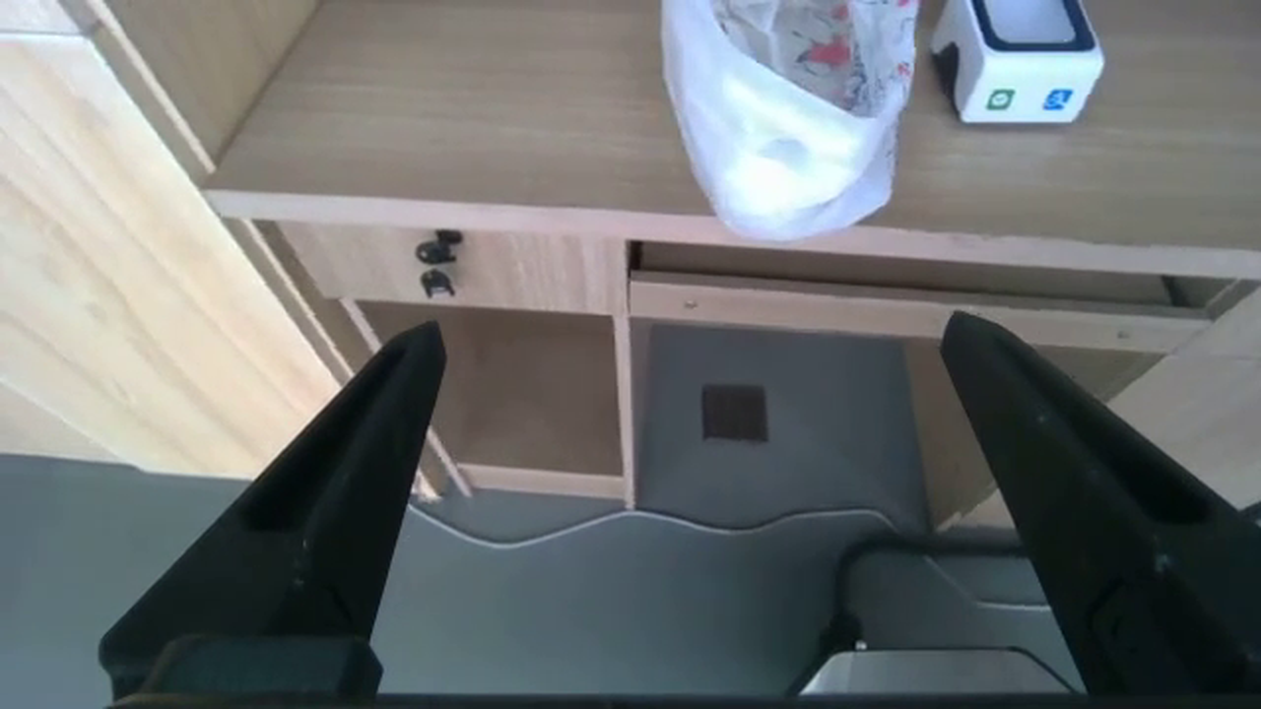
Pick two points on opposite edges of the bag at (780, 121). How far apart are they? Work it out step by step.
True size ≈ 13.8 cm
Opposite edges: (678, 121), (899, 121)
Size in pixels = 899 - 678 = 221 px
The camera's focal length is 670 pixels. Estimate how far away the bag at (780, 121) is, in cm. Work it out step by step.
Depth = focal length × true size / size in pixels = 670 × 13.8 / 221 = 41.8 cm
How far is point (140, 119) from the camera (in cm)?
46.1
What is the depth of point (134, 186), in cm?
51.8
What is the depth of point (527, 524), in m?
1.10
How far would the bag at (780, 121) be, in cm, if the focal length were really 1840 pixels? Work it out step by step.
Depth = focal length × true size / size in pixels = 1840 × 13.8 / 221 = 114.9 cm
